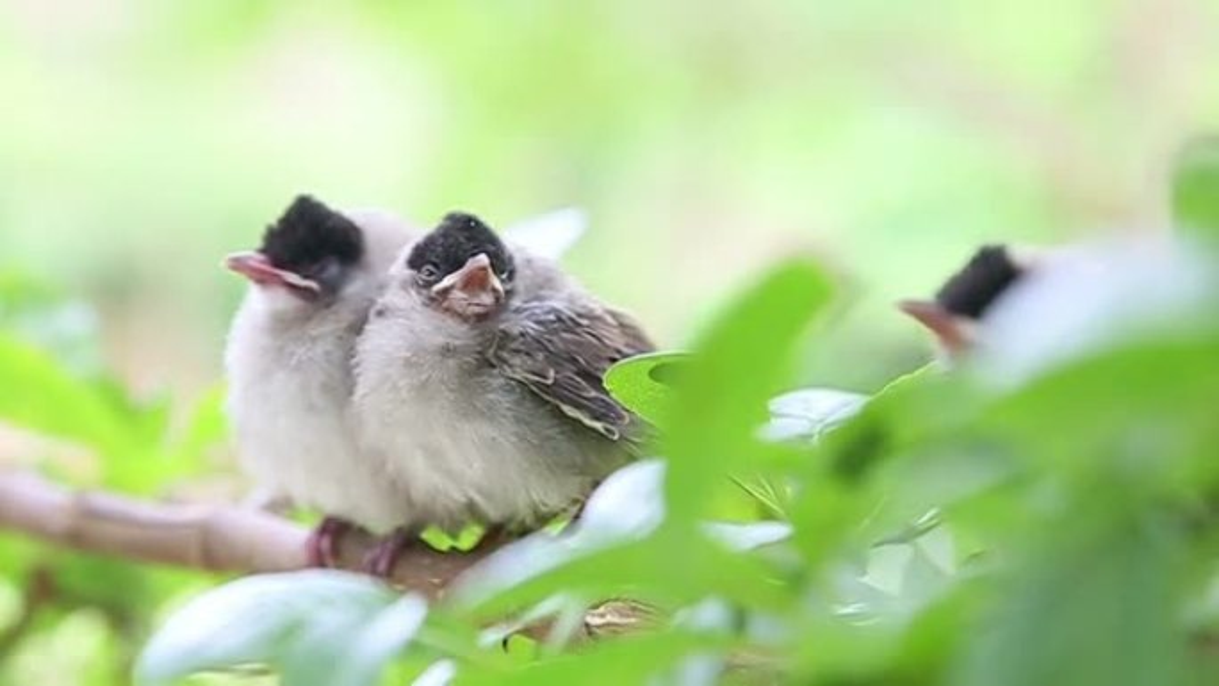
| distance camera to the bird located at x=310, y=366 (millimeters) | 691 |
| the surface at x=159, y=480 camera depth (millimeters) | 817 |
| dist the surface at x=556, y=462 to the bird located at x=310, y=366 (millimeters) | 77 |
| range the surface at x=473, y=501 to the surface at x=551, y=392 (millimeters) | 32 |
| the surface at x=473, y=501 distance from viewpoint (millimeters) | 656 |
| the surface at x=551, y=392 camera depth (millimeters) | 645 |
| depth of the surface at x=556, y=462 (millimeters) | 644 |
